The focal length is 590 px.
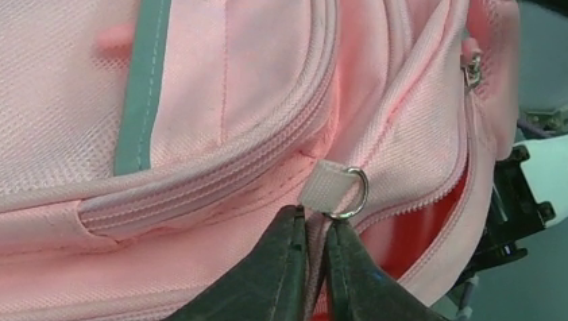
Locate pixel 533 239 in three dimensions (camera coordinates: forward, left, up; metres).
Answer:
(0.666, -0.294, -0.093)

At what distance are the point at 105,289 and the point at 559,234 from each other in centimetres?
67.8

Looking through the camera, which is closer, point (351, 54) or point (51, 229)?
point (51, 229)

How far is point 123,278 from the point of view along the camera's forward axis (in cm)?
15.4

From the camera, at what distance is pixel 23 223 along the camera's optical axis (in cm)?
15.2

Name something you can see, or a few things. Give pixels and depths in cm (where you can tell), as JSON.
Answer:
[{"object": "student bag", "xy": [87, 54], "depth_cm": 19.4}, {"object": "metal zip ring", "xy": [346, 190]}]

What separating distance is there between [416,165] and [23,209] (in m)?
0.099

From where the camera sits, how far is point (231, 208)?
0.158 metres

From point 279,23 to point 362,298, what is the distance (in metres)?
0.116

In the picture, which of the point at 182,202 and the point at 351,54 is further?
the point at 351,54

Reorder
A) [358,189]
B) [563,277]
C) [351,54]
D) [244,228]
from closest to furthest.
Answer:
[358,189], [244,228], [351,54], [563,277]

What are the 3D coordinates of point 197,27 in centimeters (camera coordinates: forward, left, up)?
(18.8, 2.7, 4.3)

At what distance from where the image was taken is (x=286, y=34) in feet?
0.586

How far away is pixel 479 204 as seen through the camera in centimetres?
16.9

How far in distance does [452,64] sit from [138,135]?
8.9 centimetres

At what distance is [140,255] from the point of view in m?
0.157

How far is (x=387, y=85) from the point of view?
0.523ft

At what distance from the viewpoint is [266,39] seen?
18.0cm
